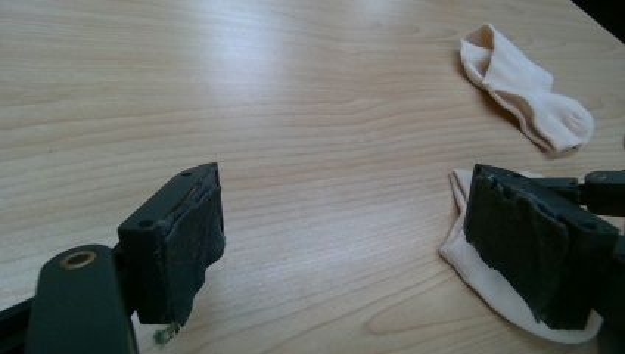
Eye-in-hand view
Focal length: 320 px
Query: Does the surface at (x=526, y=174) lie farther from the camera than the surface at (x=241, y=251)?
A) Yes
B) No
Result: A
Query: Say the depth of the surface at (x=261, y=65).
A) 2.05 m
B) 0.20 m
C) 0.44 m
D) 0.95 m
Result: B
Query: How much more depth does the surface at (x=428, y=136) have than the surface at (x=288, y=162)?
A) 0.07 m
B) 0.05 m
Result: B
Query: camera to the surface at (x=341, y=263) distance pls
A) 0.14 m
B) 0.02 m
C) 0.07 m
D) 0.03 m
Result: A
